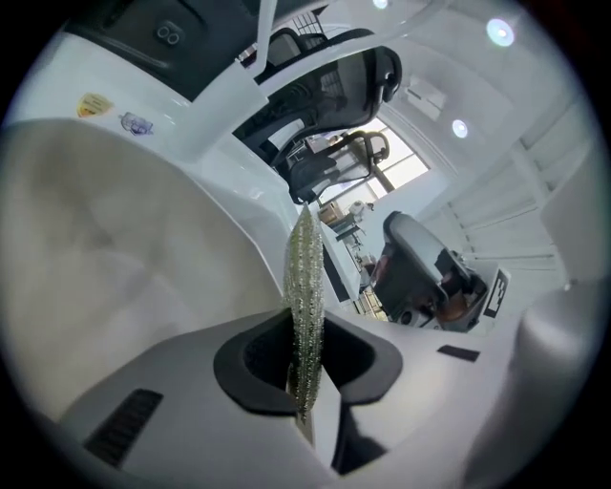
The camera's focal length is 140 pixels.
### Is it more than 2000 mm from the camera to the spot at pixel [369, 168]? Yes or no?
no

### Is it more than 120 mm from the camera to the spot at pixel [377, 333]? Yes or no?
no

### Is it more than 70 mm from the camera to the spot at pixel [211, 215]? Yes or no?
yes

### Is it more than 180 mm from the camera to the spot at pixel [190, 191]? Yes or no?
no

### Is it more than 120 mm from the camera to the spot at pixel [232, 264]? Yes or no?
yes

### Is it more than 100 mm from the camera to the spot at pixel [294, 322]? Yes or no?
no

